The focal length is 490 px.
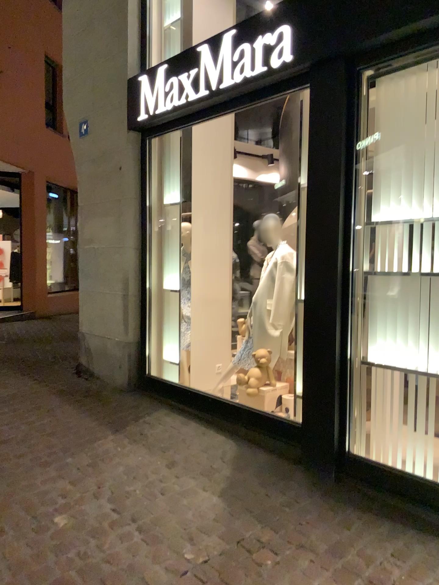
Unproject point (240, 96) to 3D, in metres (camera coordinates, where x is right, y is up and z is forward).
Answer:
(0.15, 1.34, 3.42)

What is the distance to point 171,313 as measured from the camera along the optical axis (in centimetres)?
482

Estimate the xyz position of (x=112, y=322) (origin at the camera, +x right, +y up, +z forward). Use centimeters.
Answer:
(-97, -33, 443)

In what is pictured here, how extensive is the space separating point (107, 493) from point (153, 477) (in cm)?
30

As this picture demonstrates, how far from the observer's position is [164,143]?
4.62 meters

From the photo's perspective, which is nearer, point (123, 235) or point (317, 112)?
point (317, 112)

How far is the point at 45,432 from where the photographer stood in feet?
11.4

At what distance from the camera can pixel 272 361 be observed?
163 inches

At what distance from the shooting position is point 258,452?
10.8 ft

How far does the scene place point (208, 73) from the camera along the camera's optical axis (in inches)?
139

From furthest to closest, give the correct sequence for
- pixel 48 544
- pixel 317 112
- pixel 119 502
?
pixel 317 112 > pixel 119 502 > pixel 48 544

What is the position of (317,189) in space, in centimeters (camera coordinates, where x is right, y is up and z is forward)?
(59, 57, 288)

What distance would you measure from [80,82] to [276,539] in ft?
13.4

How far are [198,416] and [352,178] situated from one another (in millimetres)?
2168

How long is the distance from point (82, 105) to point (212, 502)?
361cm

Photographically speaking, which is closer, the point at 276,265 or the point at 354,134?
the point at 354,134

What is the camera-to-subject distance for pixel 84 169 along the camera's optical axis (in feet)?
14.6

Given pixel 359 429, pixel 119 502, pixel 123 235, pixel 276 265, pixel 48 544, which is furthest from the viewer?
pixel 123 235

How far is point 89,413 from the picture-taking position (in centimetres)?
387

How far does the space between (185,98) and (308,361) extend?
219cm

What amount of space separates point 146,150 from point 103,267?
1169mm

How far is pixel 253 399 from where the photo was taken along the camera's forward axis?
156 inches

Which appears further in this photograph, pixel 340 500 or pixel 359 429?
pixel 359 429
